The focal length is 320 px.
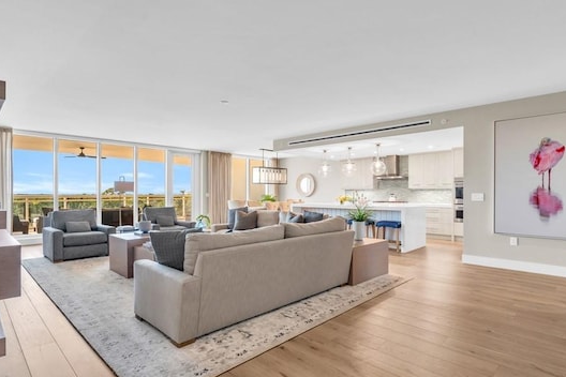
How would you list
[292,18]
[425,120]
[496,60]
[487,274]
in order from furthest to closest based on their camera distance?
[425,120] → [487,274] → [496,60] → [292,18]

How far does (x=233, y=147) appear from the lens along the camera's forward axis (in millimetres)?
9145

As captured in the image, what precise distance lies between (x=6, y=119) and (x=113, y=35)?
453 centimetres

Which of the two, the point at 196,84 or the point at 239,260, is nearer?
the point at 239,260

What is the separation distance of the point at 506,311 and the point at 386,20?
2.94 meters

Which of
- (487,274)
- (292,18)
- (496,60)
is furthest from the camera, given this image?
(487,274)

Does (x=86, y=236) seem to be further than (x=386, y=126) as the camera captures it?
No

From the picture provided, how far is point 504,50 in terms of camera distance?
3.13 meters

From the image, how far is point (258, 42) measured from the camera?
286 centimetres

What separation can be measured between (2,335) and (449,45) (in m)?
3.61

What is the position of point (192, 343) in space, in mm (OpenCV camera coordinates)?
(-681, 1160, 2342)

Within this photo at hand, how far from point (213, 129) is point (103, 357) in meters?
5.00

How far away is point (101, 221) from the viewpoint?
7.54m

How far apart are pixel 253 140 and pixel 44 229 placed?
4.72 meters

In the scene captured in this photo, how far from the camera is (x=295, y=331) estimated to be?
2595 millimetres

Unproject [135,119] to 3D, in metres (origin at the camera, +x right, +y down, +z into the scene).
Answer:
(-2.64, -1.23, 5.62)

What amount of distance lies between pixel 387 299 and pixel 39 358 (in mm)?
3105

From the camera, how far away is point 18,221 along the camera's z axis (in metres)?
6.57

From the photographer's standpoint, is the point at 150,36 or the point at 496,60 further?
the point at 496,60

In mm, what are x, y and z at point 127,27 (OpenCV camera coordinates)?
(-1265, -1302, 2554)

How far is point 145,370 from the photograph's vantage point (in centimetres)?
198

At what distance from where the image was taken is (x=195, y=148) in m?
9.22

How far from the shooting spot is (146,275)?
2.58 meters
